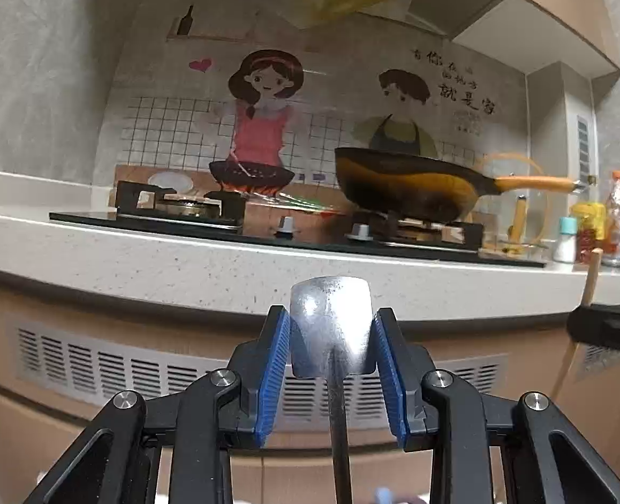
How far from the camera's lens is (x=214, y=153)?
0.804m

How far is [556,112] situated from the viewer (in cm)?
80.8

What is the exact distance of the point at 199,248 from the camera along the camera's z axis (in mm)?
249

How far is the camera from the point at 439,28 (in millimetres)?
810

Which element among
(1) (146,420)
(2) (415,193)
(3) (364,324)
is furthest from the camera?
(2) (415,193)

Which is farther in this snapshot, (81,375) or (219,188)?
(219,188)

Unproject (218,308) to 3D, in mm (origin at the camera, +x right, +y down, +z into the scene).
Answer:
(-74, 46, 258)

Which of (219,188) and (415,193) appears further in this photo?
(219,188)

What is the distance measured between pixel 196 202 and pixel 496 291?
1.557ft

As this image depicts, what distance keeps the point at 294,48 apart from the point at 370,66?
22.6 centimetres

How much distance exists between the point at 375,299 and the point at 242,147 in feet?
2.169

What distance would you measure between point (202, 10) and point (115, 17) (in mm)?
264

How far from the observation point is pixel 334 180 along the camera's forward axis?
86.3cm

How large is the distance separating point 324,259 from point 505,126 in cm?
103.2

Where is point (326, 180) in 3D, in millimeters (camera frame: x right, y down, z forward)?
(44, -190, 860)

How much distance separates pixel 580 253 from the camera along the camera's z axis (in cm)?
67.0

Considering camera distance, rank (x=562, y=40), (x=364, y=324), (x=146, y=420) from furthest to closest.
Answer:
(x=562, y=40)
(x=364, y=324)
(x=146, y=420)

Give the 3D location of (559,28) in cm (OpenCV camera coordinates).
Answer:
(72.8, -64.5, 58.4)

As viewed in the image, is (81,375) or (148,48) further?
(148,48)

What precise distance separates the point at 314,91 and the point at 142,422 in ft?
2.941

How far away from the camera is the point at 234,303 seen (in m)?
0.259

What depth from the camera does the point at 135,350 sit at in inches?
10.74

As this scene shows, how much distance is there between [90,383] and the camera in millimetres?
268
